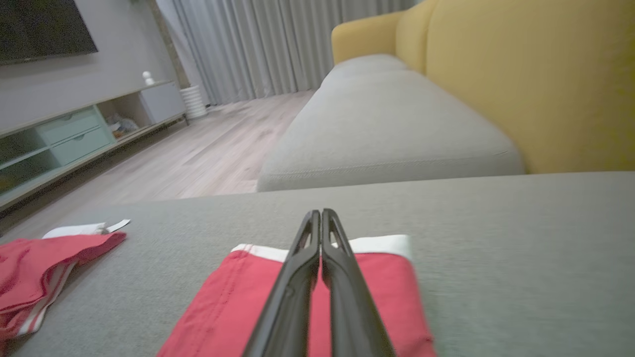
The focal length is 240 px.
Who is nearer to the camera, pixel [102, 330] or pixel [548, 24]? pixel [102, 330]
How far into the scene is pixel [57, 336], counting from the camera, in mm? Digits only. 206
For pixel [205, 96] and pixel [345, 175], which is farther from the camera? pixel [205, 96]
